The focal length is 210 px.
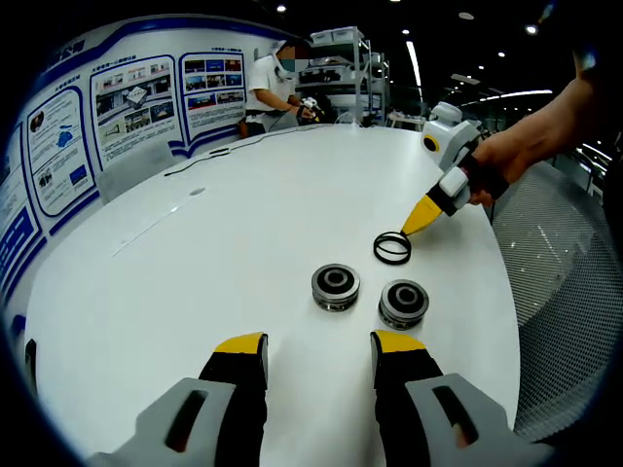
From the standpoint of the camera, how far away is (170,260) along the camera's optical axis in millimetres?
231

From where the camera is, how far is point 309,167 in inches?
19.50

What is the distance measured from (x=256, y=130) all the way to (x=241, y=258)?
4.842ft

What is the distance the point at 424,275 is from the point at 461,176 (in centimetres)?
11.7

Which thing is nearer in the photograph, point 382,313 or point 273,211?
point 382,313

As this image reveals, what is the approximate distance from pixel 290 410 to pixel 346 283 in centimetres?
10.9

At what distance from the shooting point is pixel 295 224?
11.12 inches

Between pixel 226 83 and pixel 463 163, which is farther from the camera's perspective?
pixel 226 83

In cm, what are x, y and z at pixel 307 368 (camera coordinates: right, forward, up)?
(-0.7, 12.8, -9.3)

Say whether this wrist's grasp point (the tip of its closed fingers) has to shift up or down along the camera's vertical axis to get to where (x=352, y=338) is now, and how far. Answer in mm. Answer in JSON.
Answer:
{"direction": "down", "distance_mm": 19}

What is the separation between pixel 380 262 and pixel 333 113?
8.844 ft

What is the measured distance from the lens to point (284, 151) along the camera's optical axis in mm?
688

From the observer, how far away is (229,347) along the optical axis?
0.087 meters

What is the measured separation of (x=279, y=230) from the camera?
0.274 meters

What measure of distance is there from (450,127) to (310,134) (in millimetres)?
952

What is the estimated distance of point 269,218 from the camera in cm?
30.0

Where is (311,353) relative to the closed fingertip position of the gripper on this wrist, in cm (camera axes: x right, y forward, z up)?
(-0.7, 2.2, -2.7)

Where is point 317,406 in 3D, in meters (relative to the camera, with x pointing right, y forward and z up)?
(0.001, 0.104, -0.111)

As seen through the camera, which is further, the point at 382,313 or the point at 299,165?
the point at 299,165

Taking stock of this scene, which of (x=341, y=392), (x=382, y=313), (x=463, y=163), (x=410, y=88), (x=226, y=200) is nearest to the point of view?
(x=341, y=392)

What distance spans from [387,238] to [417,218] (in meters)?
0.047

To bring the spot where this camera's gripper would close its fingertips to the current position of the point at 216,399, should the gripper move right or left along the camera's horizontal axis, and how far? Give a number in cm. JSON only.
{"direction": "left", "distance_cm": 3.9}

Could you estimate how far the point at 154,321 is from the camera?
0.152 metres

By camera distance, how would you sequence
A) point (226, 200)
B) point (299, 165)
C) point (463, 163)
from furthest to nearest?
1. point (299, 165)
2. point (226, 200)
3. point (463, 163)

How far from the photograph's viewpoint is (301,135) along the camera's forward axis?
101.6cm

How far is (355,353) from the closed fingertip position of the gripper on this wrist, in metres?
0.042

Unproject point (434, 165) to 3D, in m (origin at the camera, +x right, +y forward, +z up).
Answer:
(0.353, 0.517, 0.219)
